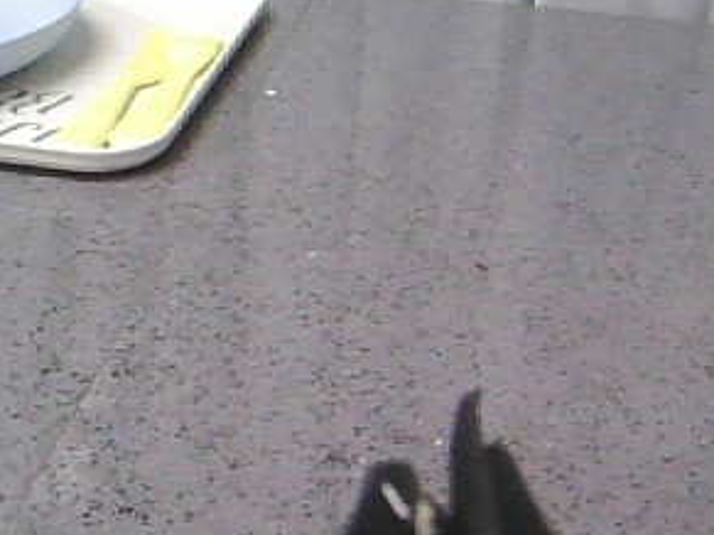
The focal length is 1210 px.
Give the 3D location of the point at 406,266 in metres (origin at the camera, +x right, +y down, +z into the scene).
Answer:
(0.019, -0.001, 0.475)

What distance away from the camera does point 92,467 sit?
361 millimetres

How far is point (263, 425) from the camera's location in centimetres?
38.2

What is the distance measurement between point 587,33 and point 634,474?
42.8cm

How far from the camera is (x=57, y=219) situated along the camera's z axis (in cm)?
48.6

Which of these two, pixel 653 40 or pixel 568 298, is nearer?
pixel 568 298

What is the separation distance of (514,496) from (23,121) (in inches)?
19.45

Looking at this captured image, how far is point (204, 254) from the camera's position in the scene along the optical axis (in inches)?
18.57

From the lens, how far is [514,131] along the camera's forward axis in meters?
0.599

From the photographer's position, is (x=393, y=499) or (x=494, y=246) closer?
(x=393, y=499)

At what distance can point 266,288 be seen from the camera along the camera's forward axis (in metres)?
0.453

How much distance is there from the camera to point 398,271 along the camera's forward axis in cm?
47.1

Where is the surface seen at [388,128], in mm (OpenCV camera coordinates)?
(16, -68, 592)

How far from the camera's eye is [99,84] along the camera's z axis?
610mm

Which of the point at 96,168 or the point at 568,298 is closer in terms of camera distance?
the point at 568,298

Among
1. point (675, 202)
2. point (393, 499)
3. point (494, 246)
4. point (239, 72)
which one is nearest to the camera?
point (393, 499)

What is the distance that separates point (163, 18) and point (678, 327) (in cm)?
37.8

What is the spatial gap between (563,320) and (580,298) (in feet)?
0.058

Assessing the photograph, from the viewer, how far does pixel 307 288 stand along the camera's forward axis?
455 mm

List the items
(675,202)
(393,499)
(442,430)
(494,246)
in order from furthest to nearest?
(675,202) > (494,246) > (442,430) > (393,499)

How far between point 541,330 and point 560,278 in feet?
0.131

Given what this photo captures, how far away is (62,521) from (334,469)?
79 mm

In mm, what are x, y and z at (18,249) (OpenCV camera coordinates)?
(-127, -7, 465)
